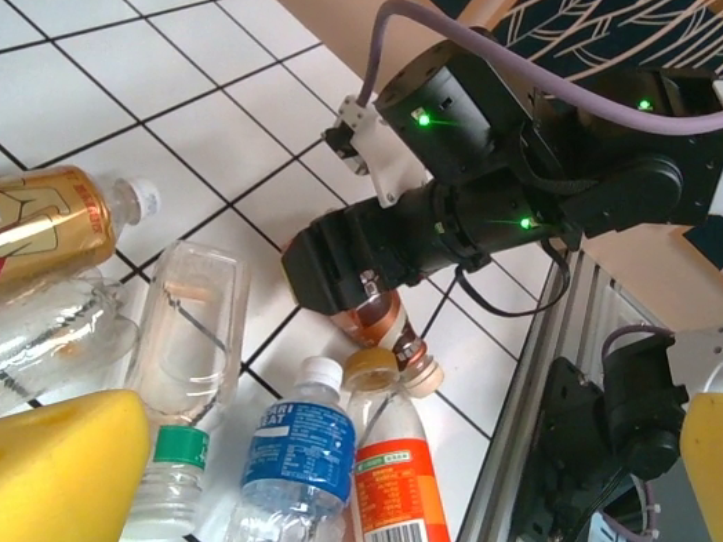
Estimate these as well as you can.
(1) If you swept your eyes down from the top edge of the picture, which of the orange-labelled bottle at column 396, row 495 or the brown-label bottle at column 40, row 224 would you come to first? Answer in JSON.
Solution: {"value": "the brown-label bottle"}
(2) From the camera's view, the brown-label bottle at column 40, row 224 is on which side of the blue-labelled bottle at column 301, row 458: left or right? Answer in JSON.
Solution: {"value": "left"}
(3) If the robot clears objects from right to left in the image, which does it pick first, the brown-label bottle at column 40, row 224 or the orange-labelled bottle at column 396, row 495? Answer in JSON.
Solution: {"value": "the orange-labelled bottle"}
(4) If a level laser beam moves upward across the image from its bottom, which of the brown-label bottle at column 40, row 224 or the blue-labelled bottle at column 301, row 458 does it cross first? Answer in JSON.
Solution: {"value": "the blue-labelled bottle"}
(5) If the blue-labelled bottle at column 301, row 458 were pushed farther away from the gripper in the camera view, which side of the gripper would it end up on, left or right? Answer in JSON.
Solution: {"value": "left"}
